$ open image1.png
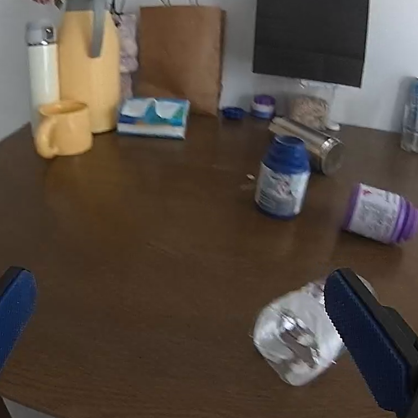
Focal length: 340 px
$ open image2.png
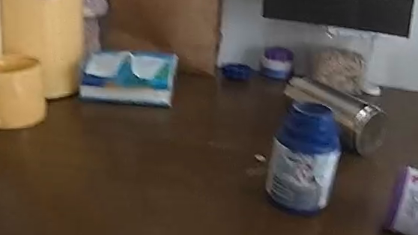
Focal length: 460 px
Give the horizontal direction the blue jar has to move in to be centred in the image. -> left
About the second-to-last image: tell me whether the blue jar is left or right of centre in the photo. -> right
